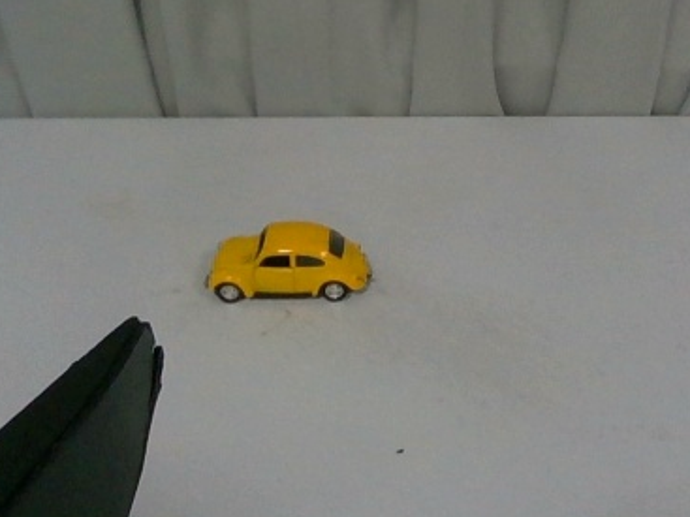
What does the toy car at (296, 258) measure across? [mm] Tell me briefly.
From the image, the width of the toy car at (296, 258) is estimated at 44 mm.
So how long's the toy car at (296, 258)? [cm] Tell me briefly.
Judging from the image, the toy car at (296, 258) is about 10 cm long.
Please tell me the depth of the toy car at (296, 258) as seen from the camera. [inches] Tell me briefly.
Measured from the camera, the toy car at (296, 258) is 18 in away.
